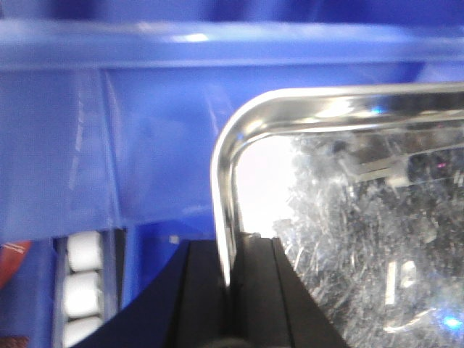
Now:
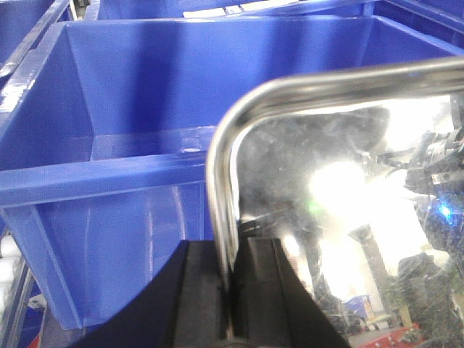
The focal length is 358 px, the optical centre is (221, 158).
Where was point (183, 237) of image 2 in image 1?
[96, 155]
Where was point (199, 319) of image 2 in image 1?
on the gripper
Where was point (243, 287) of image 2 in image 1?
on the gripper
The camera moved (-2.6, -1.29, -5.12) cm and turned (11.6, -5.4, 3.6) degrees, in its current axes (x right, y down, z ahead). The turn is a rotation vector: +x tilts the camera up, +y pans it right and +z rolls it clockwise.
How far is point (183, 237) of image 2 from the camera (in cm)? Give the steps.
Match in image 1: (96, 155)
Lens distortion: small
Without the rotation = (96, 155) rotated by (-11.6, 5.4, -3.6) degrees = (133, 234)
Disparity in x = 133 - 183 = -50 px
Pixels from centre = 133 - 221 = -88 px
Depth = (focal length · move right - pixels from centre · move ahead) / disparity = (358 · (-2.6) - (-88) · (-5.12)) / (-50) = (-930.8 - 450.56) / (-50) = -1381.36 / (-50) = 27.6 cm
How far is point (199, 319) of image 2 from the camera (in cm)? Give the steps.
Match in image 1: it moves with the camera, so can't triangulate
Depth by eye ≈ 7.7 cm
